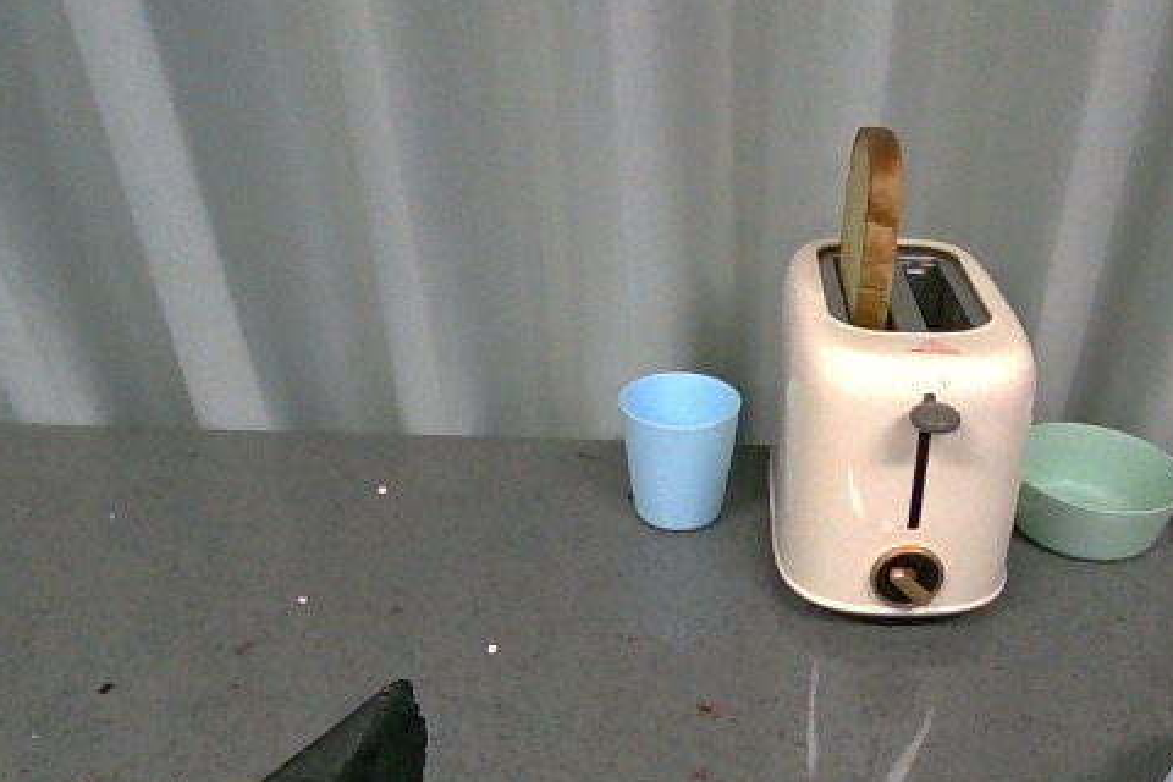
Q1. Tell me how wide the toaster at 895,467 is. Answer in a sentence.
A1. The width of the toaster at 895,467 is 0.13 m.

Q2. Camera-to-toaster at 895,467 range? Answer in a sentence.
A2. The toaster at 895,467 lies at roughly 0.49 m from the camera.

